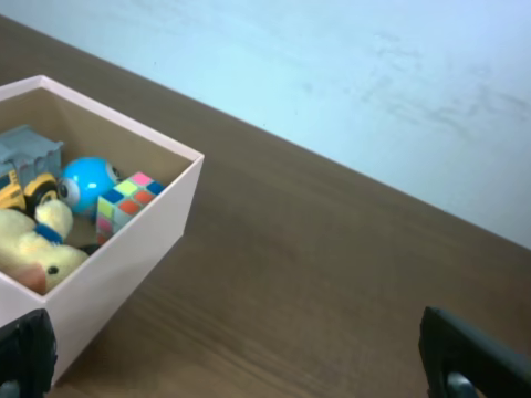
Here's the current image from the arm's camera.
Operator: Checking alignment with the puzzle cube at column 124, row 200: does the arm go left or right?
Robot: Left
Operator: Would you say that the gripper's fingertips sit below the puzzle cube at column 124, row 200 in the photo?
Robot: Yes
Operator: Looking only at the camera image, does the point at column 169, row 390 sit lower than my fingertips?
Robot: Yes
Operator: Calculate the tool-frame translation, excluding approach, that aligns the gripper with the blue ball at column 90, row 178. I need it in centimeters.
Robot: Left by 12.9cm, down by 5.0cm
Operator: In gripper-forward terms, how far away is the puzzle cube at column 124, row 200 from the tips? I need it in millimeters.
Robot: About 212mm
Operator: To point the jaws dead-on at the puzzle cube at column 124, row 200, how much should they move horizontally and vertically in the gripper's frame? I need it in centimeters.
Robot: Left by 9.2cm, down by 6.1cm
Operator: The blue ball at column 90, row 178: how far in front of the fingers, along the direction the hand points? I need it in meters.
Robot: About 0.235m
